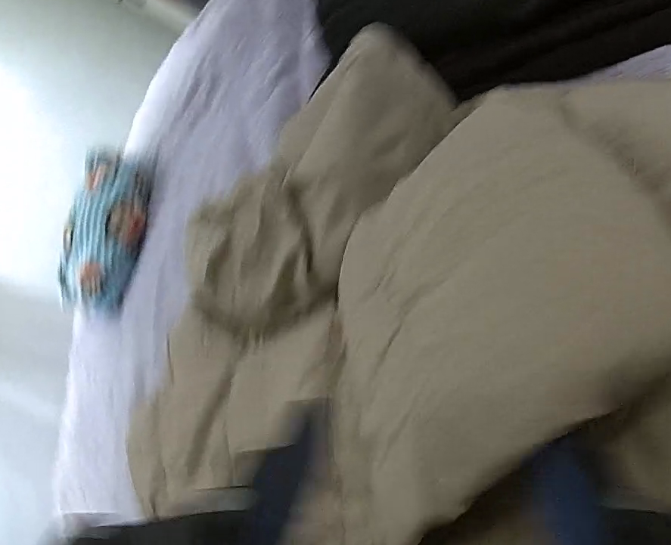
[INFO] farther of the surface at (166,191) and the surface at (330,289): The surface at (166,191).
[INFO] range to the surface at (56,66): 171.2 cm.
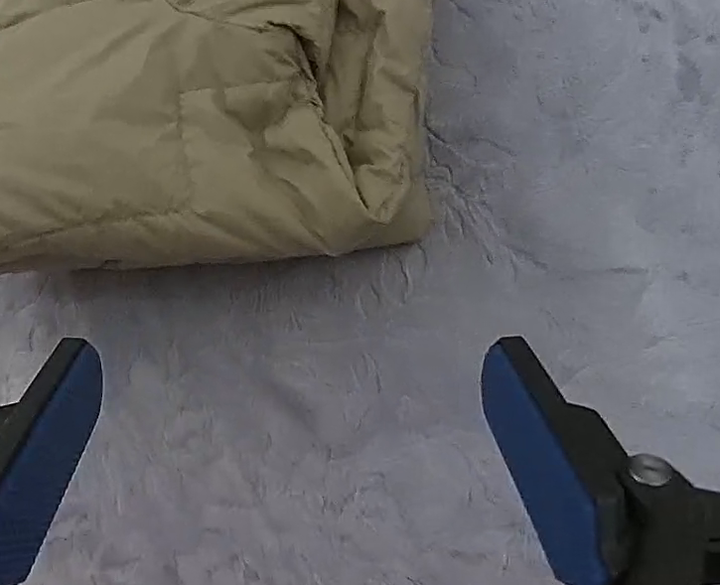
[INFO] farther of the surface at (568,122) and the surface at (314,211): The surface at (568,122).
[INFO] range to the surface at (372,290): 30.4 cm.
